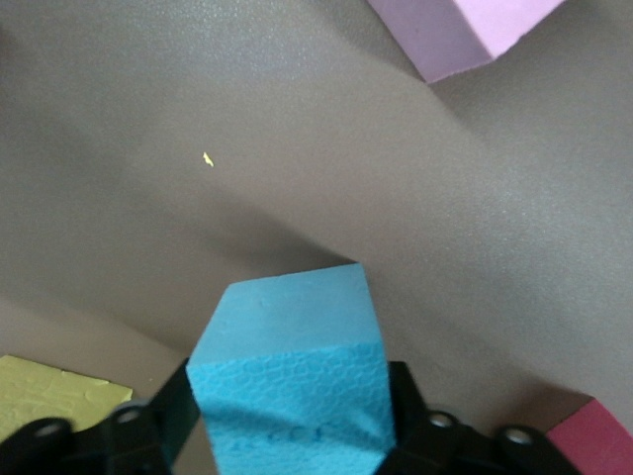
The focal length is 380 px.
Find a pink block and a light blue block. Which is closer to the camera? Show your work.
Pink block: pixel (596, 444), depth ≈ 17.4 cm
Light blue block: pixel (287, 368), depth ≈ 11.0 cm
Depths: 11.0 < 17.4
Answer: light blue block
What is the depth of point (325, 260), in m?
0.167
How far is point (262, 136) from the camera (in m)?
0.152
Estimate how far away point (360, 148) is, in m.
0.153
